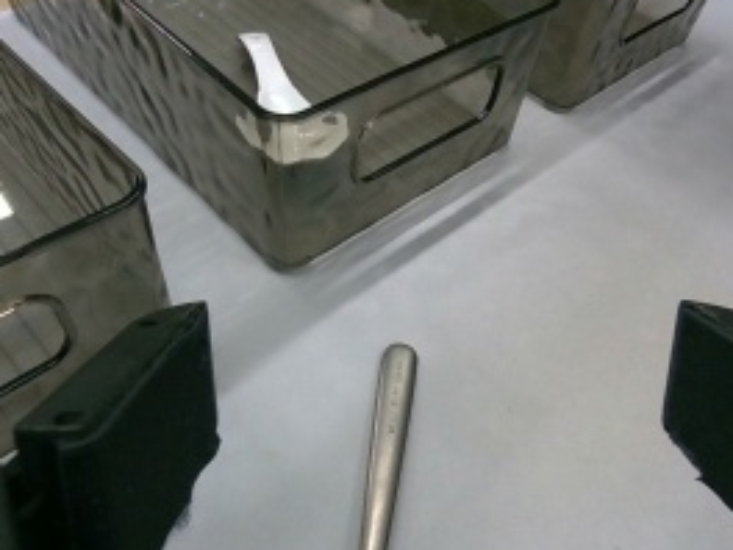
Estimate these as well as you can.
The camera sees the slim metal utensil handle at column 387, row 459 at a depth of 19 cm.
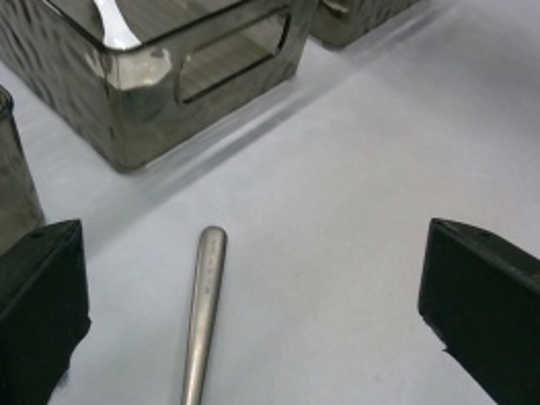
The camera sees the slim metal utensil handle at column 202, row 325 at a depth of 19 cm.
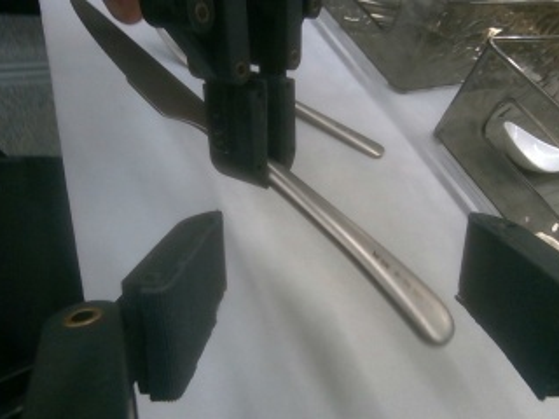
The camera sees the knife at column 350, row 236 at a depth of 15 cm.
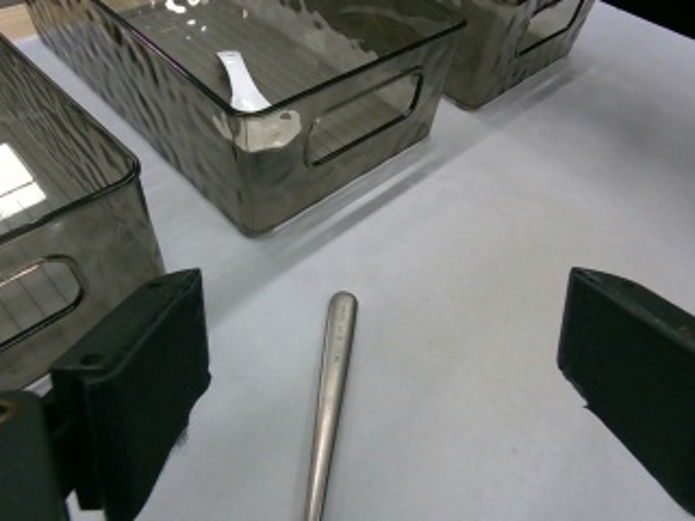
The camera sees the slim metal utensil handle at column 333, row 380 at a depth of 20 cm.
